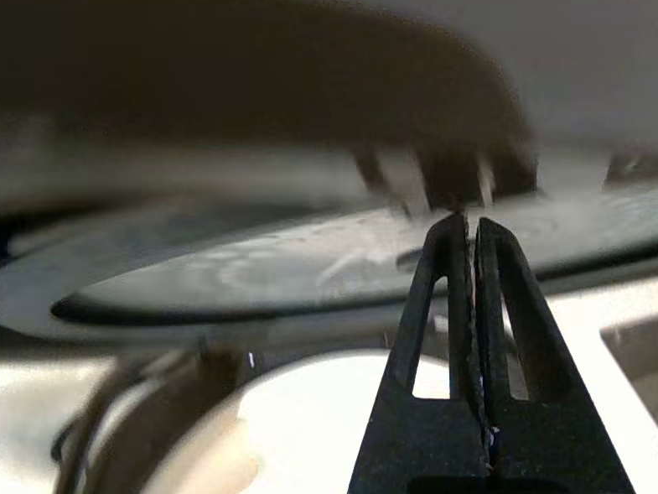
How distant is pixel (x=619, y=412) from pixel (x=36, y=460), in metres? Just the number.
0.497

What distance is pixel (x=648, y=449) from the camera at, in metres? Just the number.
0.469

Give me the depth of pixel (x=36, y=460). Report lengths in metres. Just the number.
0.407

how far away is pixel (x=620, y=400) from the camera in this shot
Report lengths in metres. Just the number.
0.501

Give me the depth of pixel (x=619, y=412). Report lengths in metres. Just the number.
0.492

